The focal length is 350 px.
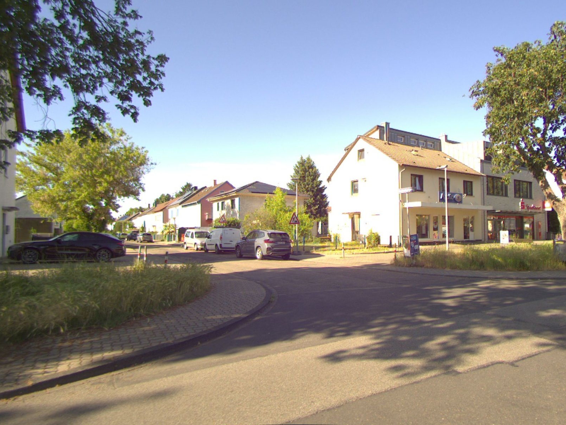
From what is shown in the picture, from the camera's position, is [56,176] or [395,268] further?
[56,176]

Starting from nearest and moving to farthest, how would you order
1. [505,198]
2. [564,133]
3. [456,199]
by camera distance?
1. [564,133]
2. [456,199]
3. [505,198]

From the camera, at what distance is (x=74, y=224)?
48064mm

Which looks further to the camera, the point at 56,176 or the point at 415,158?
the point at 56,176

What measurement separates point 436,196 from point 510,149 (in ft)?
49.8

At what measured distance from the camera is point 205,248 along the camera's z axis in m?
27.0

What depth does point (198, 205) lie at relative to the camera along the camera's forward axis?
5592 cm

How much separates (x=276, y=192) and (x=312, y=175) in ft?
97.0

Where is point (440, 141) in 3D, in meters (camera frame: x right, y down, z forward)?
(16.43, -7.08, 35.62)

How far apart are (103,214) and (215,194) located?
14.0 m

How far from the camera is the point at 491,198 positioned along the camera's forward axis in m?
33.2

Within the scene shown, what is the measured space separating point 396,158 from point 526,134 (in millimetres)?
12825

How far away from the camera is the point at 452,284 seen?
9.03m

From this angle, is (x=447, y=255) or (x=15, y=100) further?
(x=447, y=255)

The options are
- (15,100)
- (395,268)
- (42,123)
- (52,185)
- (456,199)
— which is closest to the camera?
(15,100)

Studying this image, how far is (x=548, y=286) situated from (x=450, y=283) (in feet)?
7.51

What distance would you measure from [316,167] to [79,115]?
59988mm

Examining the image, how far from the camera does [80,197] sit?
3393 centimetres

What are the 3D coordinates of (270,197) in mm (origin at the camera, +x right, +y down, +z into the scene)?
(-1275, -1489, 36801)

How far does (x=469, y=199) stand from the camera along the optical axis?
3124 centimetres

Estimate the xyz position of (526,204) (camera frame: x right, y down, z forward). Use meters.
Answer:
(25.02, -0.82, 34.54)

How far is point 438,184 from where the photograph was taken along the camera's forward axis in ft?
97.5

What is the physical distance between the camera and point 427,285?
29.0ft
